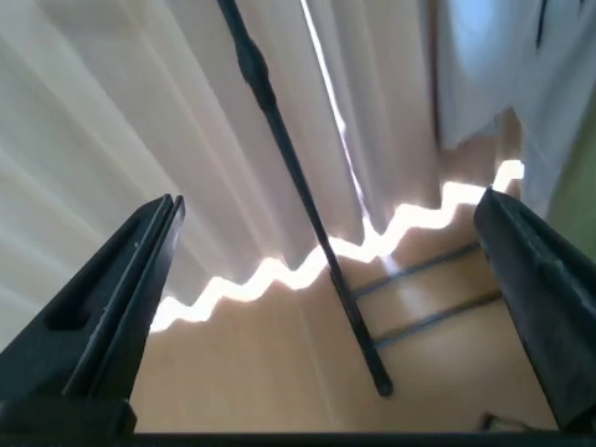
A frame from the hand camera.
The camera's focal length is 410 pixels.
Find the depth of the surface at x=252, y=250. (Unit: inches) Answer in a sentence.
In camera coordinates, the surface at x=252, y=250 has a depth of 49 inches.
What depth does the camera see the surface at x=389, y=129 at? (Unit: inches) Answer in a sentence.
Seen from the camera, the surface at x=389, y=129 lies at a depth of 40 inches.
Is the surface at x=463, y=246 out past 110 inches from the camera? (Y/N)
N.
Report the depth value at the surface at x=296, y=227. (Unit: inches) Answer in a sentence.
The distance from the camera to the surface at x=296, y=227 comes out to 47 inches.
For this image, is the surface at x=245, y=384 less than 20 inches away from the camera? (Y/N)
N.
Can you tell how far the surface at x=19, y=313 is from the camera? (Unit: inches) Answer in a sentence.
The depth of the surface at x=19, y=313 is 45 inches.
